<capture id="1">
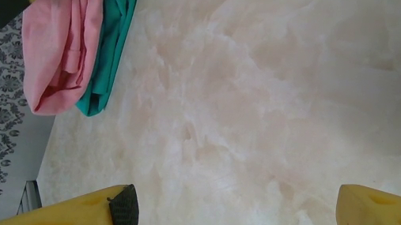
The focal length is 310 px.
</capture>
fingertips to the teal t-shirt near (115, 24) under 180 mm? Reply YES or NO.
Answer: NO.
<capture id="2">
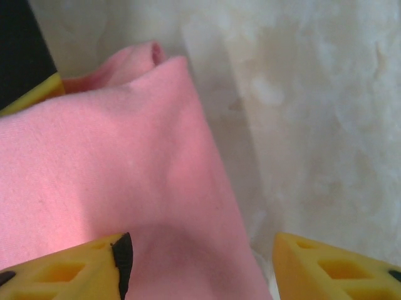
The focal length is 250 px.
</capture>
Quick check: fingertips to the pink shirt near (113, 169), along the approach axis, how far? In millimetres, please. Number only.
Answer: 42
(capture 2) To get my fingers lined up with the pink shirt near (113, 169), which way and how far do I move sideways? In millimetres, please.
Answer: left: 45
